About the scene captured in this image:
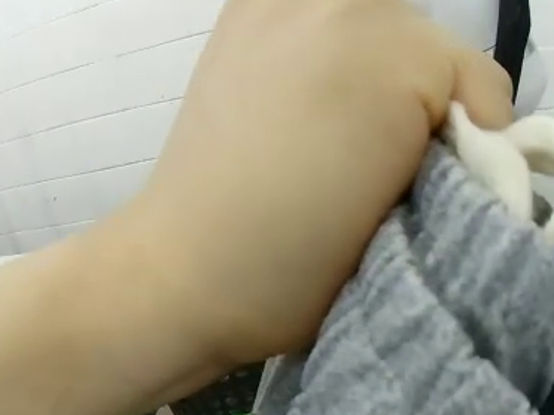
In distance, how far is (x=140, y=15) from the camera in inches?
66.74

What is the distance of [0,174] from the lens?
1976 mm

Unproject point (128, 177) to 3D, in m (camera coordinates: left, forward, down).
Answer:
(0.526, 1.874, -0.113)

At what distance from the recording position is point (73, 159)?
74.66 inches

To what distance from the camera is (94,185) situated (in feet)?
6.269

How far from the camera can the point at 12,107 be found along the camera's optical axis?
187.1 cm

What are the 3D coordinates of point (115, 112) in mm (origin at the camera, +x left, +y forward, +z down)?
(558, 1811, -342)

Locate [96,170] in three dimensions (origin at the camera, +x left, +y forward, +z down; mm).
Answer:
(657, 1891, -146)

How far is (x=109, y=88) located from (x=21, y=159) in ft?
1.615

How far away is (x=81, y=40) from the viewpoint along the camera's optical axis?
1752 millimetres

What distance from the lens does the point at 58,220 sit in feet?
6.540

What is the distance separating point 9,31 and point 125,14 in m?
0.489

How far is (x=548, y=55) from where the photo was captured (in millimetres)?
1487

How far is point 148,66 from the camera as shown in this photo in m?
1.744
